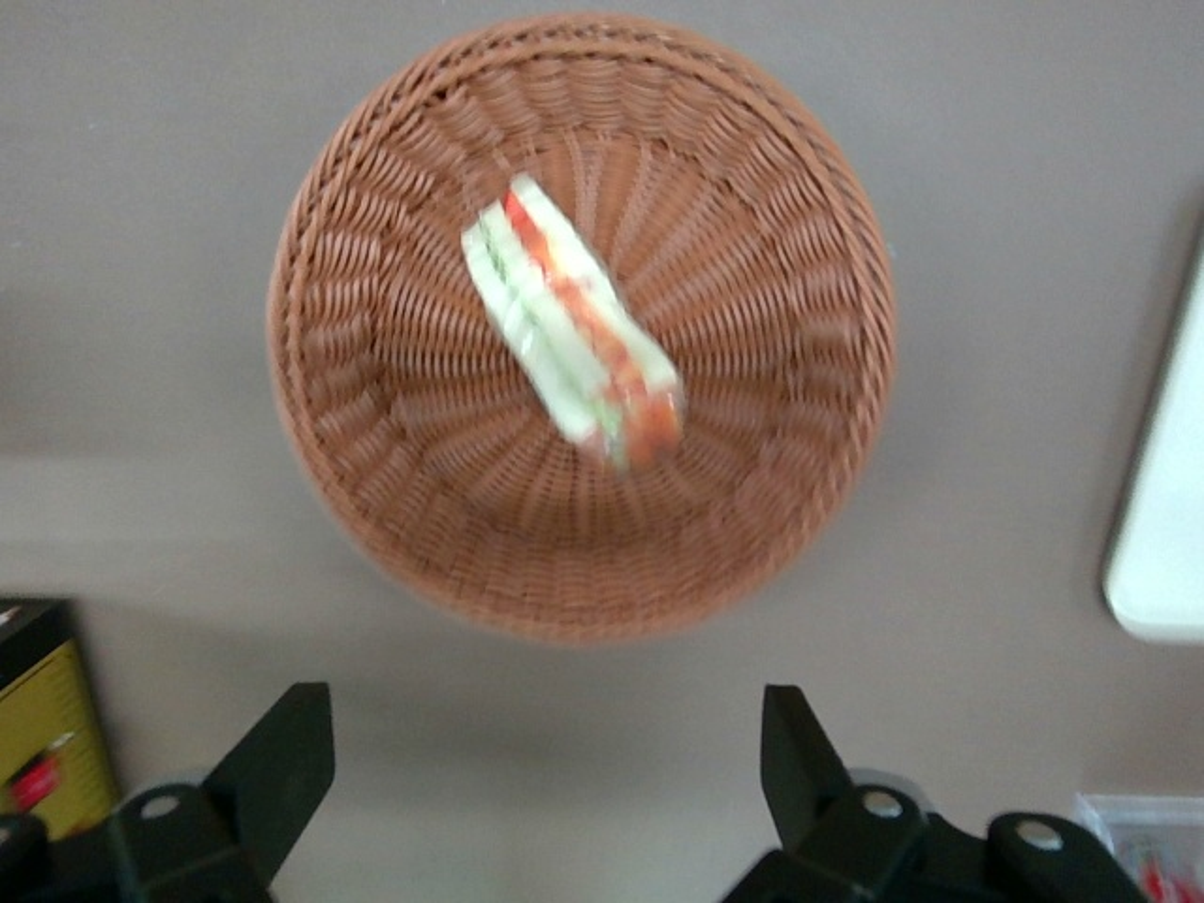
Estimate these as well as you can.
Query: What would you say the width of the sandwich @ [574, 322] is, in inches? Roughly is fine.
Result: 2 inches.
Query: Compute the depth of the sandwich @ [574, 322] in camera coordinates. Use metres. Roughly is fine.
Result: 0.29 metres.
